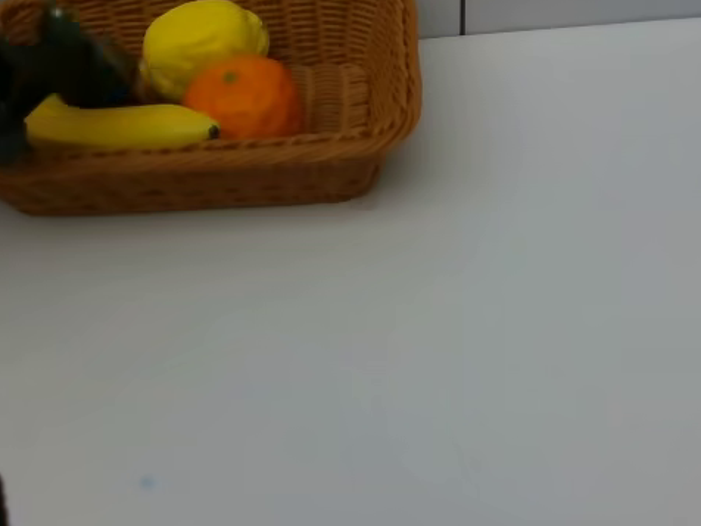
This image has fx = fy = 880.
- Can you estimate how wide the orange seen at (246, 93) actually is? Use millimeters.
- About 74mm
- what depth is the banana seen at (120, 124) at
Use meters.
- About 0.534m
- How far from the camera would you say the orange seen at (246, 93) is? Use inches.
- About 20.9in
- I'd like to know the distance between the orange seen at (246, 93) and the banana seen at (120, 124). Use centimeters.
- About 7.8cm
